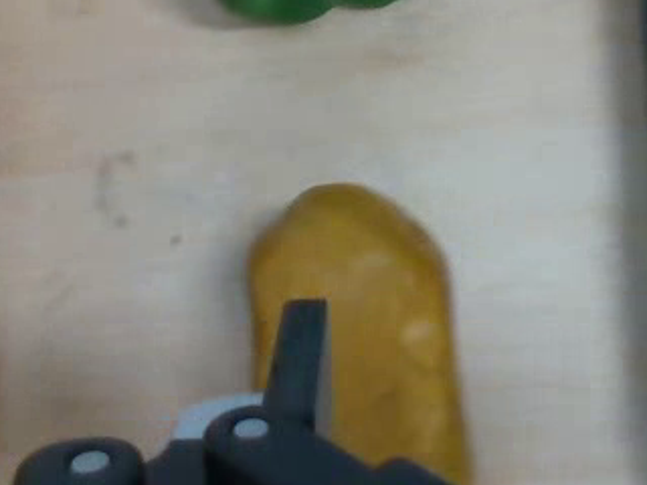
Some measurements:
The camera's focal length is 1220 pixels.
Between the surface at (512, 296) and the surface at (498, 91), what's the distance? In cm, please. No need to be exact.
6
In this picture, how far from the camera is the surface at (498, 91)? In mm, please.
336
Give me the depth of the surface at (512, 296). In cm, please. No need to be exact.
32
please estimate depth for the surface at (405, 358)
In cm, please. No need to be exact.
28
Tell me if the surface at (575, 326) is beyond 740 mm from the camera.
no
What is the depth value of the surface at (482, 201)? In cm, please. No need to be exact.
33
